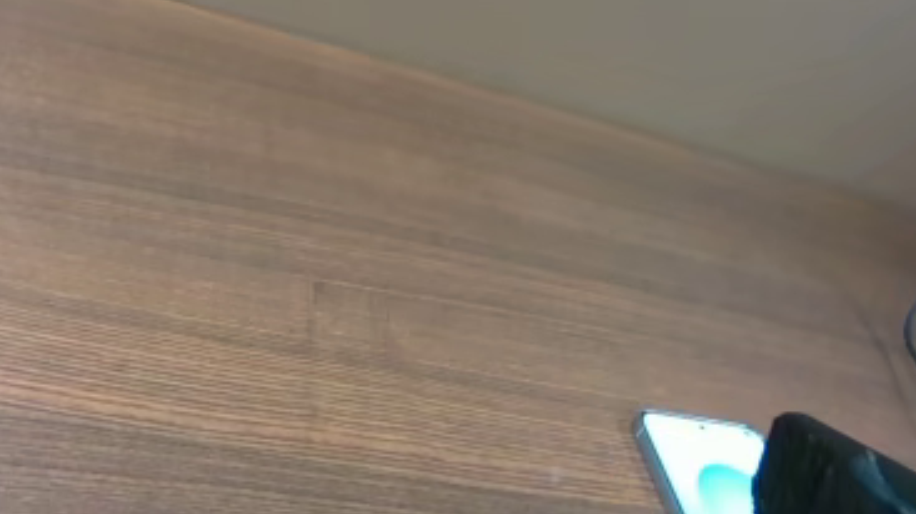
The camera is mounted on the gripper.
teleop check: sideways distance from claw to the phone?
1: right by 153 mm 2: left by 153 mm
1
Estimate how much forward motion is left before the fingertips come level with the phone.
1: 401 mm 2: 103 mm 3: 203 mm 4: 52 mm
3
